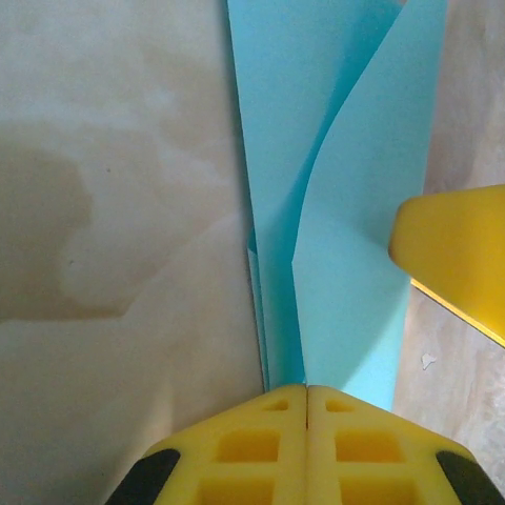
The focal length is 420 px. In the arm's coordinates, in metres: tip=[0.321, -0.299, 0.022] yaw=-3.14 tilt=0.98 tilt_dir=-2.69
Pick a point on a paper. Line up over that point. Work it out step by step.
Paper: at (331, 189)
Going straight down, the gripper lands at: (280, 398)
Gap right in the image: about 0.010 m
Gap up in the image: about 0.049 m
Image right, in the arm's axes = (cos(yaw), sin(yaw)) = (cos(-3.14), sin(-3.14)) = (-1.000, -0.002)
Image up, in the arm's axes = (-sin(yaw), cos(yaw)) = (0.002, -1.000)
Move = gap right * image right + gap up * image up = 0.010 * (-1.000, -0.002) + 0.049 * (0.002, -1.000) = (-0.010, -0.049) m
Goal = tip + move = (0.321, -0.299) + (-0.010, -0.049) = (0.311, -0.348) m
Length of the move = sqrt((-0.010)^2 + (-0.049)^2) = 0.050 m
Lined up before moving (within 0.02 m)? 0.050 >= 0.02, so no
